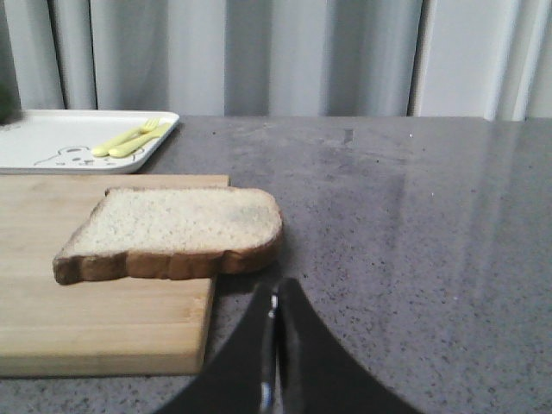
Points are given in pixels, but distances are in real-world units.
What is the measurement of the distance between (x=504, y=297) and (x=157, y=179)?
0.308 m

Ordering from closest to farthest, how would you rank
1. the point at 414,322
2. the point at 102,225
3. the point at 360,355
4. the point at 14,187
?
1. the point at 360,355
2. the point at 414,322
3. the point at 102,225
4. the point at 14,187

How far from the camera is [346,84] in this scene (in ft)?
2.483

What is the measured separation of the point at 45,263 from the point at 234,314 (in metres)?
0.129

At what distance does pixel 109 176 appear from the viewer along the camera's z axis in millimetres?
421

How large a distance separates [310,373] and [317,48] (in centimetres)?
71.1

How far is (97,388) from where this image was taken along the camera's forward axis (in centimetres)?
20.8

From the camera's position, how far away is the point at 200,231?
0.285m

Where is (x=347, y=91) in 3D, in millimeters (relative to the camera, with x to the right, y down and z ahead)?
(132, -189, 764)

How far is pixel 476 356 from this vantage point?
0.229 m

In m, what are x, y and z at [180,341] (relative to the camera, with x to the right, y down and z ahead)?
(-0.047, 0.073, 0.215)

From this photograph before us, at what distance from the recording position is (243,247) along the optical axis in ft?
0.876

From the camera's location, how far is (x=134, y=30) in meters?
0.720

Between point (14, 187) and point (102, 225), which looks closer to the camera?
point (102, 225)

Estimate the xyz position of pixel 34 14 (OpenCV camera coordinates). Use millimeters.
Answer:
(-374, -287, 671)

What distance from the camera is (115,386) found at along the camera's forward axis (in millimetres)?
209

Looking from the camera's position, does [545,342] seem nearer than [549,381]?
No

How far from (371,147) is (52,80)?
541 millimetres

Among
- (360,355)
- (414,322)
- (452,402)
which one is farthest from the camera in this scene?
(414,322)

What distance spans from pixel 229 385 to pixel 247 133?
0.585m

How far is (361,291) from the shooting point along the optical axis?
28.0 cm

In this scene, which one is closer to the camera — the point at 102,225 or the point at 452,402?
the point at 452,402

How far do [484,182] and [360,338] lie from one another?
301 millimetres
